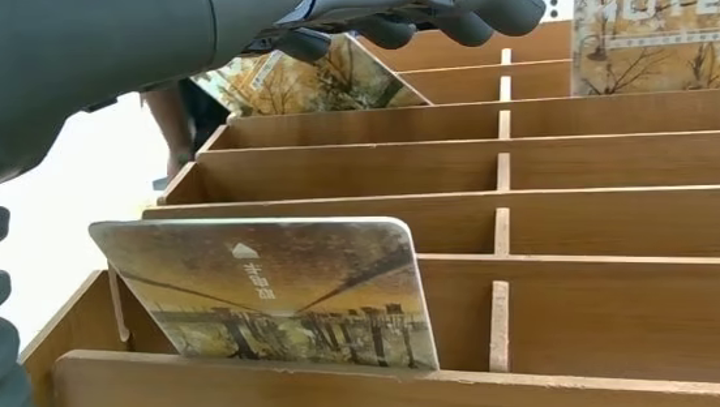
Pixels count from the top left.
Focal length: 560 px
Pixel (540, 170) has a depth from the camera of 13.8 centimeters.
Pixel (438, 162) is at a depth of 14.2 centimeters.
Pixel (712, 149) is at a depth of 12.8 centimeters.
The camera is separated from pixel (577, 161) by 13.6 centimeters.
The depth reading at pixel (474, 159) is 14.0 centimeters.
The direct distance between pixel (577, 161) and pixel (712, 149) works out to 3.1 centimeters.
